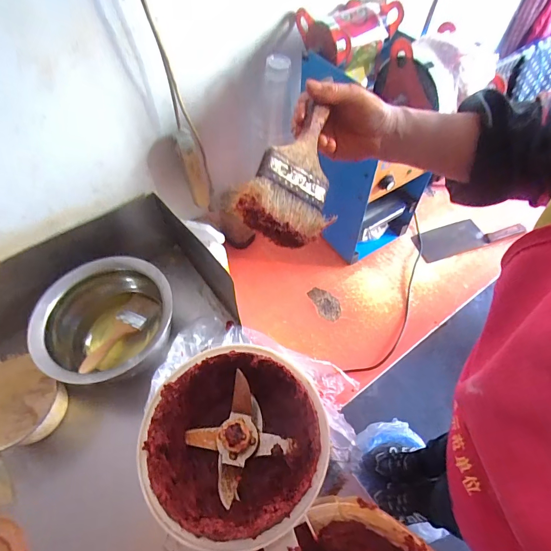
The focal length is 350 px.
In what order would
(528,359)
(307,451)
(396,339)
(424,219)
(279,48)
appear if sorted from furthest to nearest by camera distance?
(424,219)
(396,339)
(279,48)
(307,451)
(528,359)

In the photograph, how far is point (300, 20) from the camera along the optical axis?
68.7 centimetres

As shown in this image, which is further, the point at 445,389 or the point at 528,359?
the point at 445,389

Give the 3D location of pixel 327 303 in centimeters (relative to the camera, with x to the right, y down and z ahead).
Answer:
(12.9, 6.9, 87.9)

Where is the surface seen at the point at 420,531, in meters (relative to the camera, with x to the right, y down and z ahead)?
(0.413, 0.732, 1.012)

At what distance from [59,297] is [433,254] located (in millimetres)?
898

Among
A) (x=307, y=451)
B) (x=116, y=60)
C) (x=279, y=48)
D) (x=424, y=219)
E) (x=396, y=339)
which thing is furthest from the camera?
(x=424, y=219)

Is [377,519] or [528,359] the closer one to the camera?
[528,359]

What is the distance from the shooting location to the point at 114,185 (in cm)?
69.2

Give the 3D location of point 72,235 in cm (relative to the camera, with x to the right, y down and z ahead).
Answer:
(-41.1, -8.1, 71.6)

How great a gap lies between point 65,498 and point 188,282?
0.454 m

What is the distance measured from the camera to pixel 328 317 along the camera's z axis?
2.821 feet

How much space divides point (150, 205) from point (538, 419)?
0.743m

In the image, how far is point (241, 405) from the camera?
44.6 cm

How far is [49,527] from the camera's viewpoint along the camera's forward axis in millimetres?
598

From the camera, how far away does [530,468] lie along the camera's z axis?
201 millimetres

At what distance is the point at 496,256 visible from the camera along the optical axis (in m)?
0.964

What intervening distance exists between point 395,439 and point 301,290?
0.609m

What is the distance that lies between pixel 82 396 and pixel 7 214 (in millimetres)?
363

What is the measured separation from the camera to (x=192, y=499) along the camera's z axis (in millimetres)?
392

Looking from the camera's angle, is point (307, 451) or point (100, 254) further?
point (100, 254)

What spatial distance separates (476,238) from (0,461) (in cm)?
121.2

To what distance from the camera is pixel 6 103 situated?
55.0 centimetres
